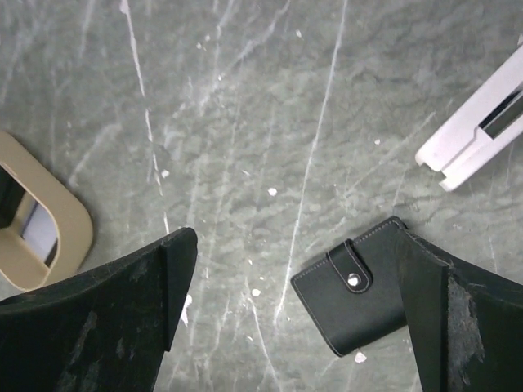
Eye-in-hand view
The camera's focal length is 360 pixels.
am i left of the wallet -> yep
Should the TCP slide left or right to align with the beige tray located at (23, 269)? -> left
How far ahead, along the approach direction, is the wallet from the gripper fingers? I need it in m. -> about 0.040 m
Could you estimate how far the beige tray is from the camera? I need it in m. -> about 0.376 m
